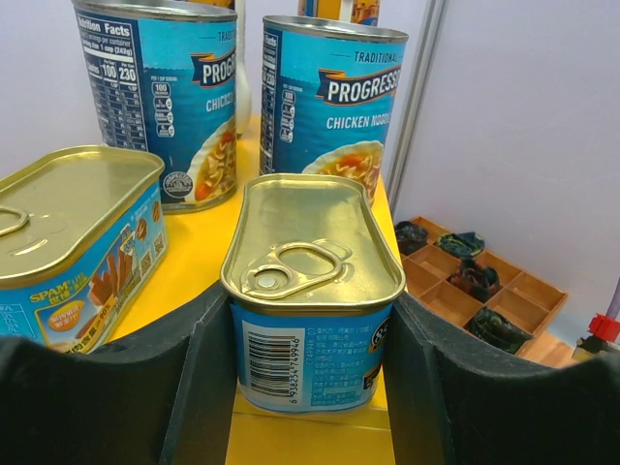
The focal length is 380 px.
- The surface at column 195, row 57 to the surface at column 517, row 170, how far? Tell me briefly.
- 69.0 cm or so.
- How far apart, point to point, are the surface at column 297, row 278 and the surface at column 573, row 212? Answer in a sentence.
- That's roughly 72.8 cm.
- Based on this photo, what's the distance between the surface at column 457, row 234 and the surface at column 436, row 413? Answer in a sentence.
- It's about 81.1 cm.
